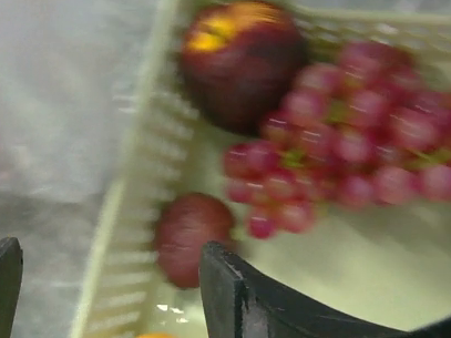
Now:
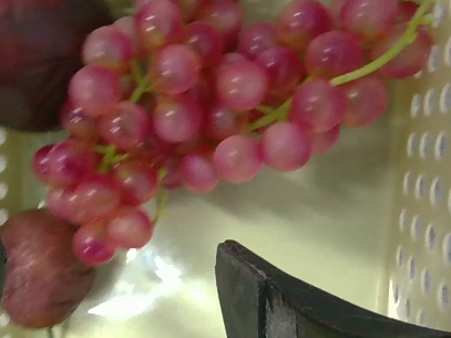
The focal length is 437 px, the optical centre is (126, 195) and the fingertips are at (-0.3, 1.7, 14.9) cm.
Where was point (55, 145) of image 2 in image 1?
[251, 143]
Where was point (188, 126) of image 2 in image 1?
[364, 152]
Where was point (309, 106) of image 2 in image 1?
out of view
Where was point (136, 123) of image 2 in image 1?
[327, 140]
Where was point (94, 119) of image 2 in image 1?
[296, 129]
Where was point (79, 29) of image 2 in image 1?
[290, 66]
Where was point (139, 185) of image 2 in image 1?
[311, 187]
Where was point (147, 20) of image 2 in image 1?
[355, 70]
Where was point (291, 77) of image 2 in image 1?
out of view
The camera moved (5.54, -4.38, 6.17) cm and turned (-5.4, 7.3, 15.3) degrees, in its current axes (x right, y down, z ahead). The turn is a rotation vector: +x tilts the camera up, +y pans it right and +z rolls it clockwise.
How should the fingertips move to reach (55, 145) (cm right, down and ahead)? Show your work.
In image 1: (251, 143)
Lens distortion: small
Without the rotation = (251, 143) rotated by (5.4, -7.3, -15.3) degrees = (172, 79)
Shift in x = 172 - 55 = 117 px
Pixels from centre = 172 - 126 = 46 px
Depth = (focal length * move right - pixels from centre * move ahead) / shift = (437 * 5.54 - 46 * 6.17) / 117 = (2420.98 - 283.82) / 117 = 2137.16 / 117 = 18.3 cm
Right of the camera = (x - centre x) * depth / focal length = (55 - 126) * 18.3 / 437 = -3.0 cm
Down from the camera = (y - centre y) * depth / focal length = (145 - 195) * 18.3 / 437 = -2.1 cm
From the fingertips = (right, down, depth) - fingertips = (-3.0, -2.1, 18.3) - (-0.3, 1.7, 14.9) = (-2.7, -3.8, 3.4) cm
Would the fingertips close on that exact spot? no
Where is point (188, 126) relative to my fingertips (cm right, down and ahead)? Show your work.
In image 1: (364, 152)
Lens distortion: small
Without the rotation = (364, 152) rotated by (5.4, -7.3, -15.3) degrees = (277, 62)
Shift in x = 277 - 188 = 89 px
Pixels from centre = 277 - 126 = 151 px
Depth = (focal length * move right - pixels from centre * move ahead) / shift = (437 * 5.54 - 151 * 6.17) / 89 = (2420.98 - 931.67) / 89 = 1489.31 / 89 = 16.7 cm
Right of the camera = (x - centre x) * depth / focal length = (188 - 126) * 16.7 / 437 = 2.4 cm
Down from the camera = (y - centre y) * depth / focal length = (126 - 195) * 16.7 / 437 = -2.6 cm
From the fingertips = (right, down, depth) - fingertips = (2.4, -2.6, 16.7) - (-0.3, 1.7, 14.9) = (2.7, -4.3, 1.8) cm
Would the fingertips close on that exact spot? no
